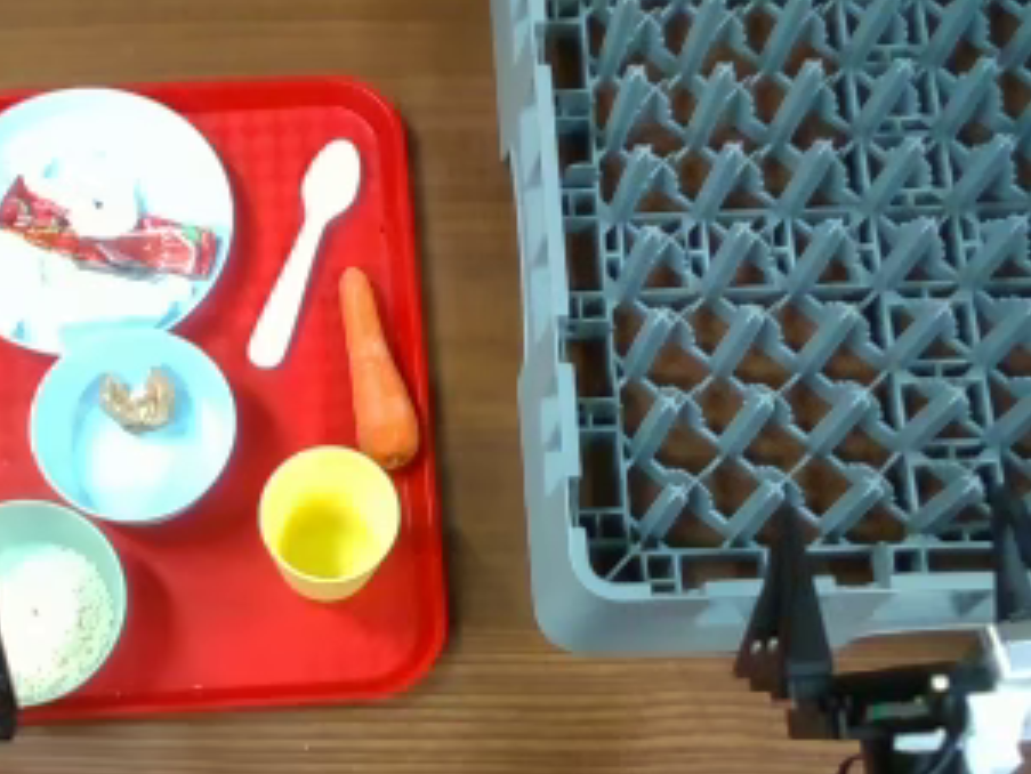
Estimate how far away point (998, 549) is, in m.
0.696
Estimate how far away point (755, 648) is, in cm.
69.2
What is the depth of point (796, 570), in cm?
66.2
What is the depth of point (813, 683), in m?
0.640
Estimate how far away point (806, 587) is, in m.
0.658
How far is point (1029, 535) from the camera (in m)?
0.668
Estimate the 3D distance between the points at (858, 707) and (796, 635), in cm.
3.8
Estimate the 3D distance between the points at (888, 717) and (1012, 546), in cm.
11.4
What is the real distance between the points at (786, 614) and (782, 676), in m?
0.028
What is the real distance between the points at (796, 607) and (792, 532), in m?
0.036
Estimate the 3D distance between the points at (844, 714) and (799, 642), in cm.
3.4
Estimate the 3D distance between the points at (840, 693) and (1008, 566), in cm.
11.8
